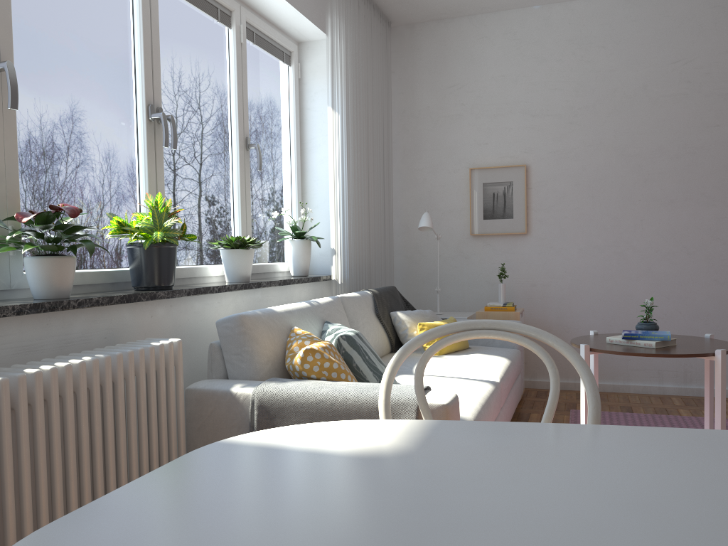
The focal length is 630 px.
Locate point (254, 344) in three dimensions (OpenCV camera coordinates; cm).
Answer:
(-41, 23, 238)

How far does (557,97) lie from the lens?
15.5 ft

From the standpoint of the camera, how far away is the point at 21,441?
1546 mm

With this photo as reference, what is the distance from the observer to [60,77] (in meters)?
2.27

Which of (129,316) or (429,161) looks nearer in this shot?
(129,316)

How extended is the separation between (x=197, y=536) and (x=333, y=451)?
0.29 m

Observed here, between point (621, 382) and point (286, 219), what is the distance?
2.75 meters

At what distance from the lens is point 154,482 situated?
0.79 m

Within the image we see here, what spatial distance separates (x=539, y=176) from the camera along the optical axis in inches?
189

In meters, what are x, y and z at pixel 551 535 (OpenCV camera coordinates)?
(0.18, 0.25, 0.62)

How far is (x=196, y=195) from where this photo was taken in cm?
307

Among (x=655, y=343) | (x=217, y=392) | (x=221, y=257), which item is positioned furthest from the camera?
(x=221, y=257)

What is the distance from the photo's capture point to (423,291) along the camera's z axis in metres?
5.15

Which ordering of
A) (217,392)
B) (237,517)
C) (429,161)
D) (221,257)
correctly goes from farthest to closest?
1. (429,161)
2. (221,257)
3. (217,392)
4. (237,517)

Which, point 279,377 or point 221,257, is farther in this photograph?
point 221,257

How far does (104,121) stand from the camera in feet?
8.13

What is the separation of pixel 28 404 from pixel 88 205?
102 cm

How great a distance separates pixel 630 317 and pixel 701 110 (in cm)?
153

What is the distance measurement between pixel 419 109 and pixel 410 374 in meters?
2.68

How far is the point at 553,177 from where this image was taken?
188 inches

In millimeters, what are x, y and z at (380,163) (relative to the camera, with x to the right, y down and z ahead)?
(126, -907, 4757)

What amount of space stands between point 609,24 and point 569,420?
2.87 meters

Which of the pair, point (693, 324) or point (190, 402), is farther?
point (693, 324)
